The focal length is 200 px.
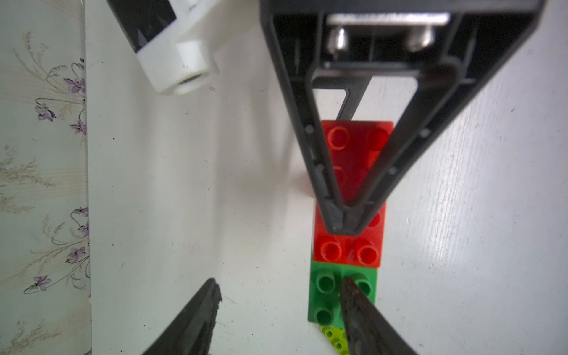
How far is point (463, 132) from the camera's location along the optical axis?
200 millimetres

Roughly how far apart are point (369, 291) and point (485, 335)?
0.241 m

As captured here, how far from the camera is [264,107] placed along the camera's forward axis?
0.757 feet

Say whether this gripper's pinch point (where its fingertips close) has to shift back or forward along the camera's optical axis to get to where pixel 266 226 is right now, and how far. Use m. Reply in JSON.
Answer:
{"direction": "forward", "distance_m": 0.149}

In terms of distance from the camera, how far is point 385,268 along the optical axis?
224 mm

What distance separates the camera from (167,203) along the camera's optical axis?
26.6cm

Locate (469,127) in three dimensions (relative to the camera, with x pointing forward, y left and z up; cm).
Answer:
(19.8, -18.7, 4.4)

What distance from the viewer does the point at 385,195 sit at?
0.235ft

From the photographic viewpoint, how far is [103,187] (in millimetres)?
284

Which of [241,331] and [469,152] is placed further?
[241,331]

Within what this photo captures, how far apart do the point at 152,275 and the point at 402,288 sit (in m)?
0.324

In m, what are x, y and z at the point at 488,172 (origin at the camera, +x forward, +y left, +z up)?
(0.199, -0.207, 0.001)

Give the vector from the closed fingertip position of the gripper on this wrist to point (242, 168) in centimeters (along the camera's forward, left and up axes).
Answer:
(14.7, 4.7, 5.7)

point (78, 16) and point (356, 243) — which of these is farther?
point (78, 16)

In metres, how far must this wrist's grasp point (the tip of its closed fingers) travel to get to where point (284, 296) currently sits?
0.179

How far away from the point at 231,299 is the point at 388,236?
0.210 metres

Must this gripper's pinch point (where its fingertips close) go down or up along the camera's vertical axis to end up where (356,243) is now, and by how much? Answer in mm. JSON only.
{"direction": "up", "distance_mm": 21}

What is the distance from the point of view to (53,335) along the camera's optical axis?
282mm

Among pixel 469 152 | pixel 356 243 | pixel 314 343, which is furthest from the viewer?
pixel 314 343

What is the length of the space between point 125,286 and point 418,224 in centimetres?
39.9

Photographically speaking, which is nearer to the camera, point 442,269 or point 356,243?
point 356,243

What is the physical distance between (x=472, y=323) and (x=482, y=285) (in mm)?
41

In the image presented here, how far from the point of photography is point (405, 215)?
0.216 metres

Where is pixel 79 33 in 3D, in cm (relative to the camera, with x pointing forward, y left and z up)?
(27.6, 28.0, 18.3)

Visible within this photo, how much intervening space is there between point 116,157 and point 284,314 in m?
0.299

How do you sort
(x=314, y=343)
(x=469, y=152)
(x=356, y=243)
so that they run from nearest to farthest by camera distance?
1. (x=356, y=243)
2. (x=469, y=152)
3. (x=314, y=343)

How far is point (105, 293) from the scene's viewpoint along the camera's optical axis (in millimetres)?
302
